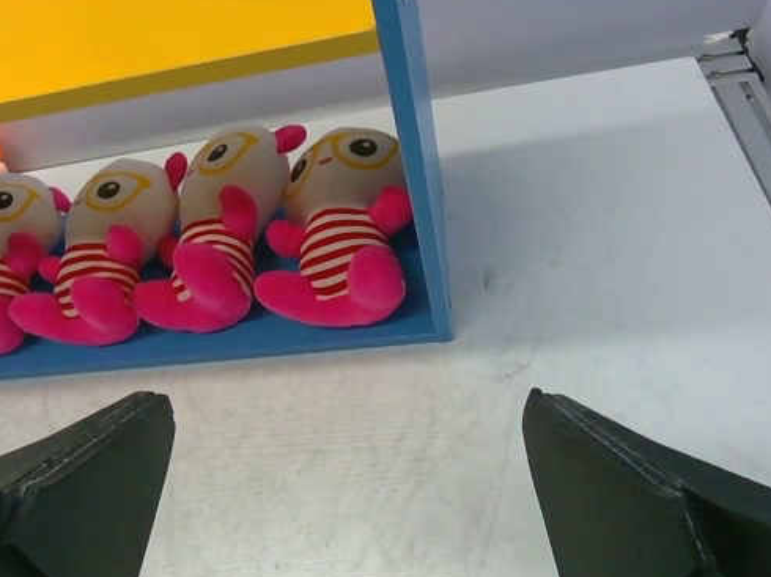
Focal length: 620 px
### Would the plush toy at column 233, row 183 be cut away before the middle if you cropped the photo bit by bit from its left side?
yes

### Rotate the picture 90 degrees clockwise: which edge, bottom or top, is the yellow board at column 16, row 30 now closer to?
top

